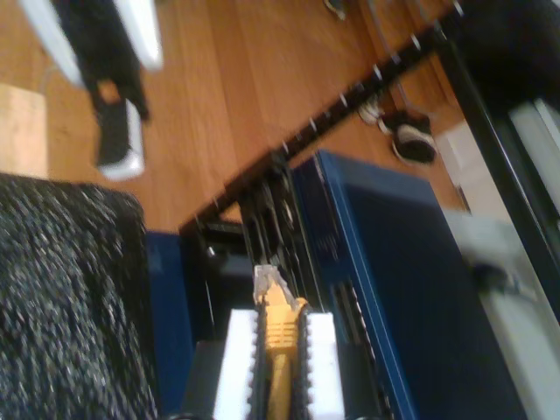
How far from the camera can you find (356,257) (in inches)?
19.77

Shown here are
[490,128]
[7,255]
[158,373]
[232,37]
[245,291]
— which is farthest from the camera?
[232,37]

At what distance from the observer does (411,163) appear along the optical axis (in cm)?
295.9

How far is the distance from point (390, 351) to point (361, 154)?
228.3 centimetres

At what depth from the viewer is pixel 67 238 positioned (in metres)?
0.546

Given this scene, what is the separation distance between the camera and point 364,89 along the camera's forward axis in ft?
1.695

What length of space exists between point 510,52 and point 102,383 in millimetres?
470

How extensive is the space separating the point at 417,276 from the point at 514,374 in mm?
283

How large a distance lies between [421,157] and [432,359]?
8.433 feet

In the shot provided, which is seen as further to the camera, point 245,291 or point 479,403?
point 245,291

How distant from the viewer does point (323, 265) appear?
20.80 inches

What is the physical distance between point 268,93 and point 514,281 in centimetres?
174.8

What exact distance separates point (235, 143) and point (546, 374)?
152.5 cm

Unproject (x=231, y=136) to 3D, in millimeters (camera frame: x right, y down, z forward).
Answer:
(-218, -285, 2106)

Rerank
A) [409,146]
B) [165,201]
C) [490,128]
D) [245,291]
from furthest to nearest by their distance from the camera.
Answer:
[409,146] → [165,201] → [245,291] → [490,128]

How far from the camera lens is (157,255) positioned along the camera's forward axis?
67.4 cm

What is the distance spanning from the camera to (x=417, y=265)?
1.864 ft

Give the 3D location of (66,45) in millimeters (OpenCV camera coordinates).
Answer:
(-132, -98, 323)

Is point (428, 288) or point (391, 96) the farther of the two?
point (391, 96)

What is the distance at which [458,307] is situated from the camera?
589 mm

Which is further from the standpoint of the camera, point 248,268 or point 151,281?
point 248,268

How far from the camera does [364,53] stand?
10.812ft

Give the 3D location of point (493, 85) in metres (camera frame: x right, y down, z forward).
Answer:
(0.170, -0.101, 0.442)
